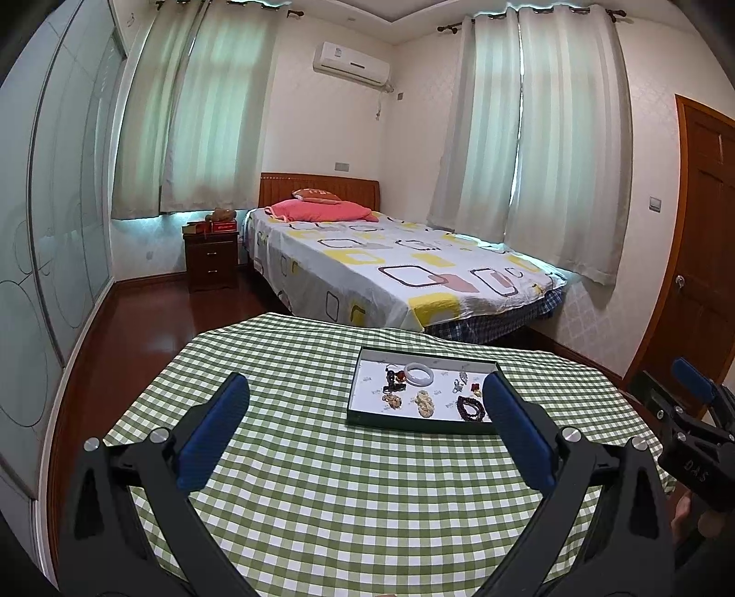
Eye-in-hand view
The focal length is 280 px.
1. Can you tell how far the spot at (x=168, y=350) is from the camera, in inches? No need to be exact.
50
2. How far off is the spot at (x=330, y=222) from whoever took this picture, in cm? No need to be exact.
223
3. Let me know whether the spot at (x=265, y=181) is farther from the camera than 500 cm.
No
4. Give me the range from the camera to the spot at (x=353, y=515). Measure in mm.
290
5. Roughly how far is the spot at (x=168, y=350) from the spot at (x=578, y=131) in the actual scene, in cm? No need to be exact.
282
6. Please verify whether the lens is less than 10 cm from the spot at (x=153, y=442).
Yes
